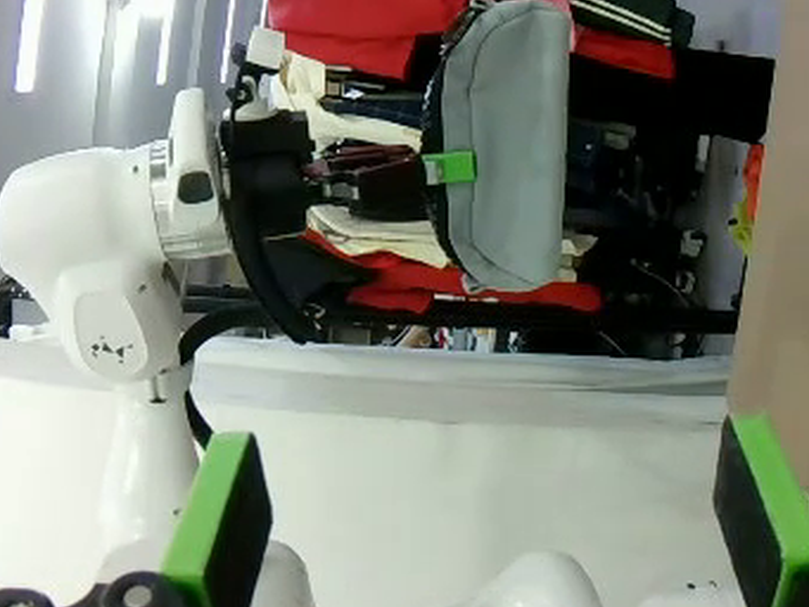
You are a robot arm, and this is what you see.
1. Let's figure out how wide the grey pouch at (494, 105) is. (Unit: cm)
It measures about 10.3cm.
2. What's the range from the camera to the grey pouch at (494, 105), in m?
Approximately 0.619m.
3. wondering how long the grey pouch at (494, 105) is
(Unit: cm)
Estimated 20.9cm.
